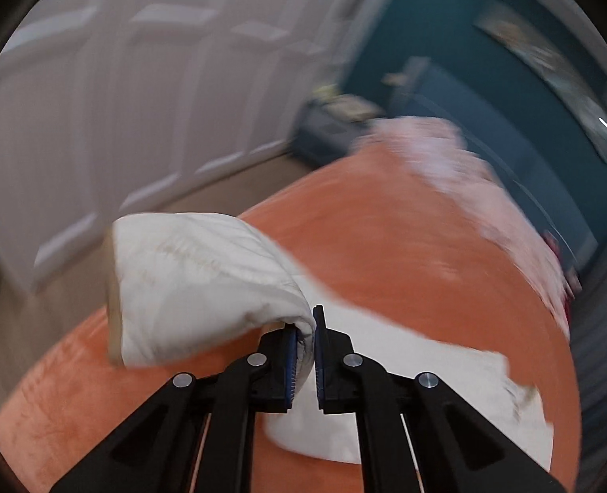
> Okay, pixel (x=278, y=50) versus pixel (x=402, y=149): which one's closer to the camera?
pixel (x=278, y=50)
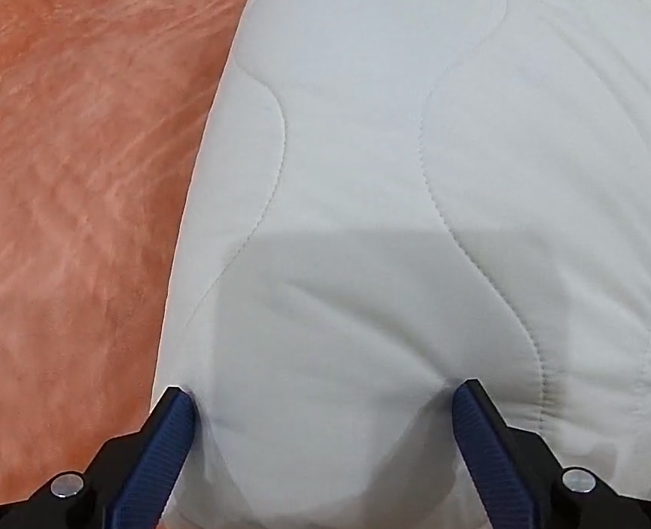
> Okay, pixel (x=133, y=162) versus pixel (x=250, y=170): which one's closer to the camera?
pixel (x=250, y=170)
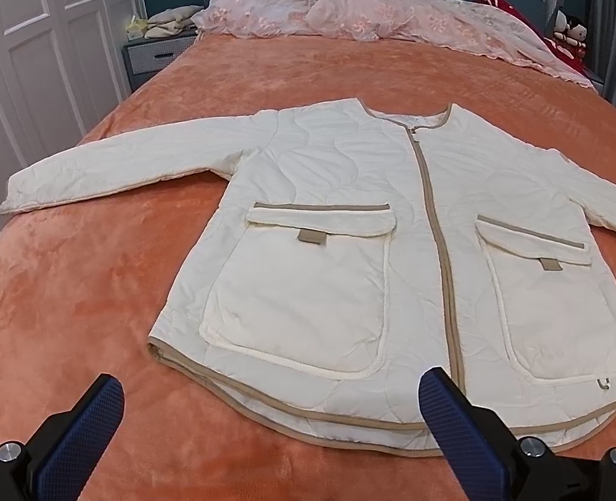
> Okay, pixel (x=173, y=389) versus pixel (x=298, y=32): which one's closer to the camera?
pixel (x=173, y=389)
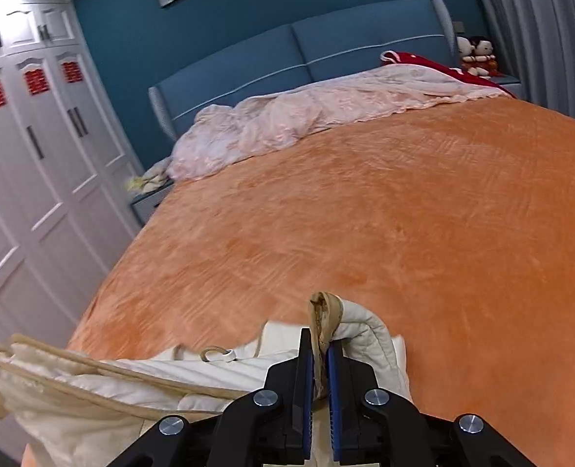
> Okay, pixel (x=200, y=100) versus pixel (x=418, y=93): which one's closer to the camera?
pixel (x=418, y=93)
